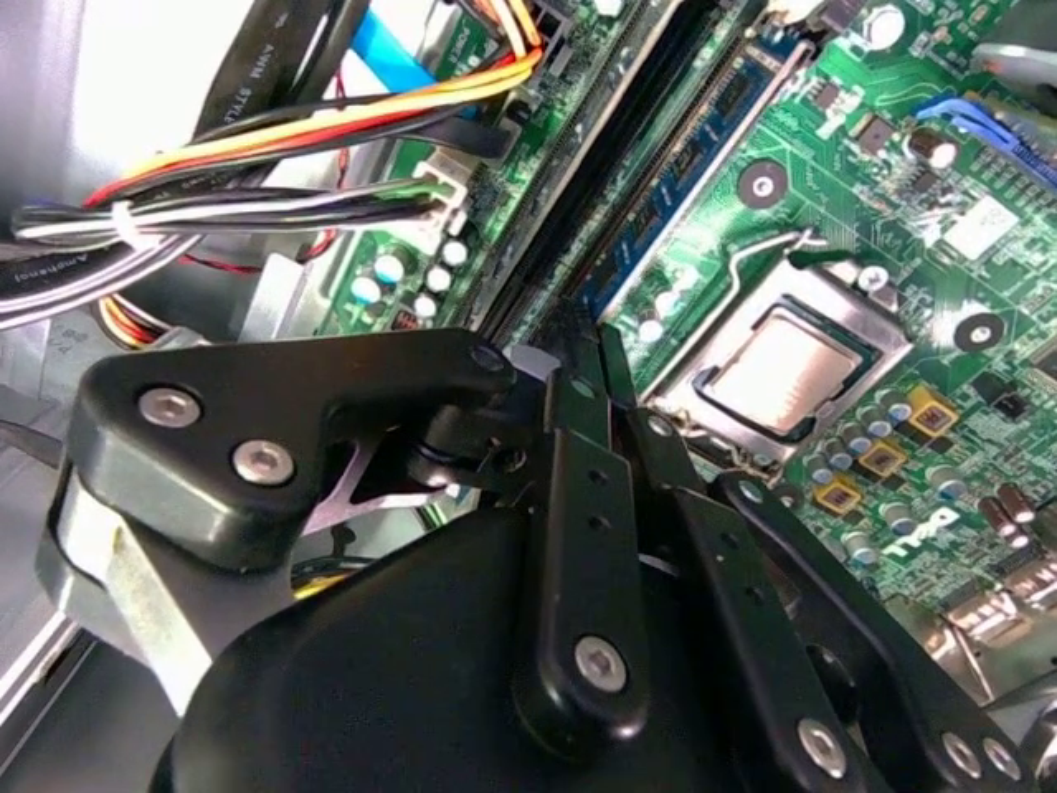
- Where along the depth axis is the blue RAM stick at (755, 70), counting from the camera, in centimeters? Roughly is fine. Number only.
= 14
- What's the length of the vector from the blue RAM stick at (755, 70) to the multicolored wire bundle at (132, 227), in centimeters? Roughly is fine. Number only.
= 13
